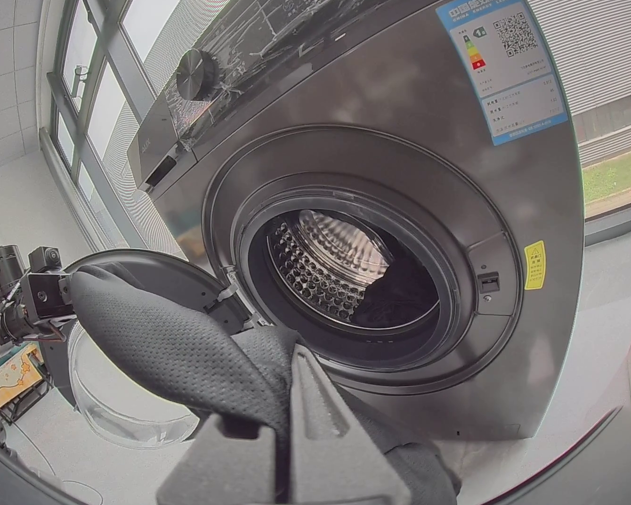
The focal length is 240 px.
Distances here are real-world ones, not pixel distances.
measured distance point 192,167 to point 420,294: 0.45 m.
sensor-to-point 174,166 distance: 0.32 m.
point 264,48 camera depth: 0.17 m.
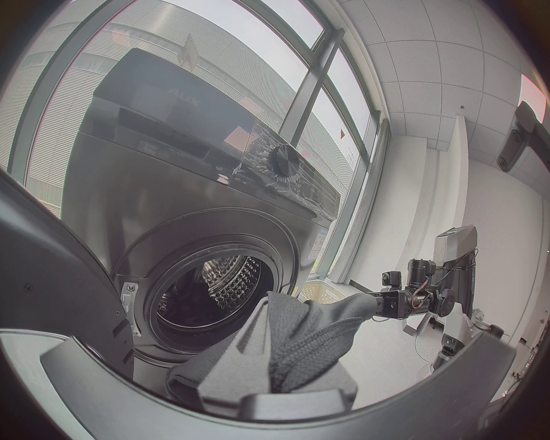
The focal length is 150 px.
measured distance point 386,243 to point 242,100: 2.52 m.
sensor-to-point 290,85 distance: 0.93 m.
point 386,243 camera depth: 1.96 m.
